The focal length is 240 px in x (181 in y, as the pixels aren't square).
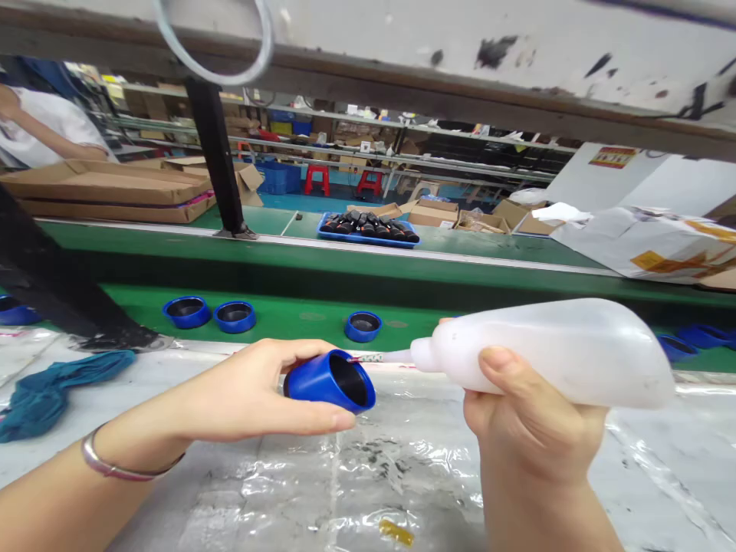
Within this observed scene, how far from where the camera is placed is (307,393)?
15.9cm

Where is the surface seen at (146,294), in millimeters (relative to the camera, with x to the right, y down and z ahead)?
(-432, 49, 438)

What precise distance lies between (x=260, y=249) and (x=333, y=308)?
1.103 ft

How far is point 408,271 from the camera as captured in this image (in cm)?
68.6

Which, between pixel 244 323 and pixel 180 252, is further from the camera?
pixel 180 252

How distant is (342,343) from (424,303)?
330 mm

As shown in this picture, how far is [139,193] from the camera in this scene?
59.8cm

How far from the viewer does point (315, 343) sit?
0.196 metres

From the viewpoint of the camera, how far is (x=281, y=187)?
3.299 m

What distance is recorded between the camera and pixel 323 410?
140mm

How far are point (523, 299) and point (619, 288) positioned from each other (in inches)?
12.89

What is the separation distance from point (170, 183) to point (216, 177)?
416 millimetres

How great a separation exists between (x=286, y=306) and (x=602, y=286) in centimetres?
96.5

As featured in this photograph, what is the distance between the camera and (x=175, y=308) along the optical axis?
0.377 meters

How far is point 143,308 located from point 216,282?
0.156 metres

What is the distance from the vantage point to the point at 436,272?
27.64 inches

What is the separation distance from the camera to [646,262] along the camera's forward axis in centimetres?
83.3

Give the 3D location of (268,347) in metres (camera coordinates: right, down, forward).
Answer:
(-0.073, 0.070, 0.171)

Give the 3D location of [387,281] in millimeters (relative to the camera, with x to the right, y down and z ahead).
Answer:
(51, 20, 651)
